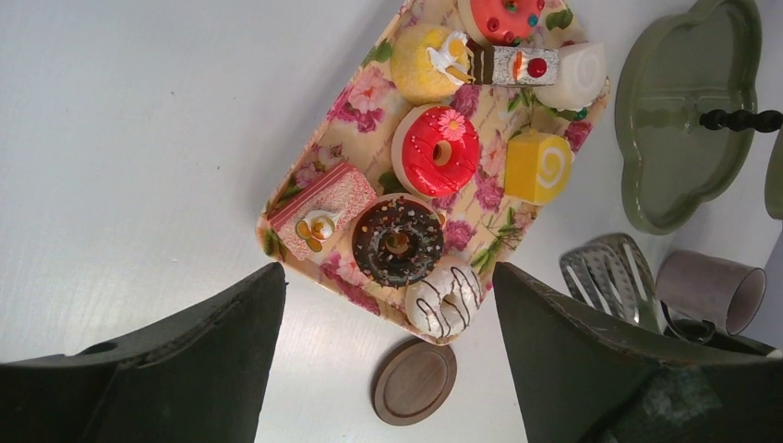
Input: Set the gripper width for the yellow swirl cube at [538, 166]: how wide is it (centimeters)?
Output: A gripper closing on the yellow swirl cube at [538, 166] needs an opening of about 5.7 centimeters.
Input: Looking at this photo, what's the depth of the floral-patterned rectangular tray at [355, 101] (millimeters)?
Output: In camera coordinates, the floral-patterned rectangular tray at [355, 101] has a depth of 275 millimeters.
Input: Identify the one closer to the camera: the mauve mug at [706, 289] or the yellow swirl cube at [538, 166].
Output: In the depth comparison of the mauve mug at [706, 289] and the yellow swirl cube at [538, 166], the closer one is the yellow swirl cube.
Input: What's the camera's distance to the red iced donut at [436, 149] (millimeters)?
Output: The red iced donut at [436, 149] sits 301 millimeters from the camera.
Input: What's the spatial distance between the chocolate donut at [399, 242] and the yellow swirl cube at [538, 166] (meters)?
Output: In the real scene, the chocolate donut at [399, 242] and the yellow swirl cube at [538, 166] are separated by 0.134 meters, point to point.
